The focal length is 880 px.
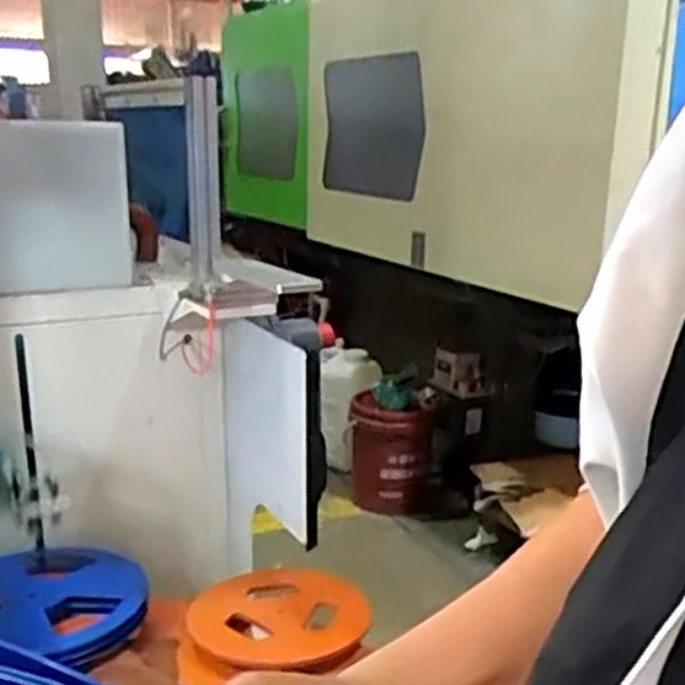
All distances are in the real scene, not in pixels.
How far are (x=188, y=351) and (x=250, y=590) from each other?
0.411 m

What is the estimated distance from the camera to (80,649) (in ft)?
3.928

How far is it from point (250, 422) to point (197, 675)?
17.06 inches

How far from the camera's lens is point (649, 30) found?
79.89 inches

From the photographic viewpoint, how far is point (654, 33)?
2.033 m

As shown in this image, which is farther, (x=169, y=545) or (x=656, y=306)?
(x=169, y=545)

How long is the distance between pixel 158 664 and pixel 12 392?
50.6 centimetres

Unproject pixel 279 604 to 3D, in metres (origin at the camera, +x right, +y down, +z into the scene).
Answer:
(-0.096, 0.399, 1.331)

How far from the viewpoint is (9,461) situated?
4.075 ft

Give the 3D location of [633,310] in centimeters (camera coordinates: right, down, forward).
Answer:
(8.9, -1.0, 26.7)

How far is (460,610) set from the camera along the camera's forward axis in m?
0.340

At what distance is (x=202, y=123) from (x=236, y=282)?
1.331 feet

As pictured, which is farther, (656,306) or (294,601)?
(294,601)

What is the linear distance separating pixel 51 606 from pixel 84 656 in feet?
0.378

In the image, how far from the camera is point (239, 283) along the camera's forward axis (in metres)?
1.320

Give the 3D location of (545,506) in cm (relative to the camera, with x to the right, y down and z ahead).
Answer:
(60.6, 48.9, 259.1)

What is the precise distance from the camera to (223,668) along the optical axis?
4.067 ft

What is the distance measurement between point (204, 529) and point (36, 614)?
1.217ft

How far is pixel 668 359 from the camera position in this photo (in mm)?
256

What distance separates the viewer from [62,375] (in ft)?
4.885

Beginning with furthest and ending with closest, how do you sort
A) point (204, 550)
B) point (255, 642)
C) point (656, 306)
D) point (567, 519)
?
point (204, 550) > point (255, 642) > point (567, 519) > point (656, 306)

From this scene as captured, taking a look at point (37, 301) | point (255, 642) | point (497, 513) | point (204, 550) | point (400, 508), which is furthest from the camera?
point (400, 508)
